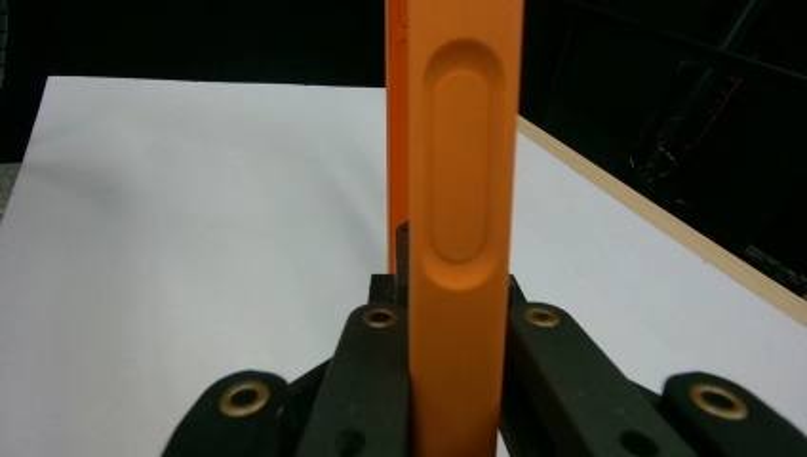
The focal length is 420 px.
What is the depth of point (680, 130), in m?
1.767
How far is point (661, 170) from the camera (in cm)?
179.5
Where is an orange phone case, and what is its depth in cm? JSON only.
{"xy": [463, 31], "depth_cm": 5.0}
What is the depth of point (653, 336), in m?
0.275
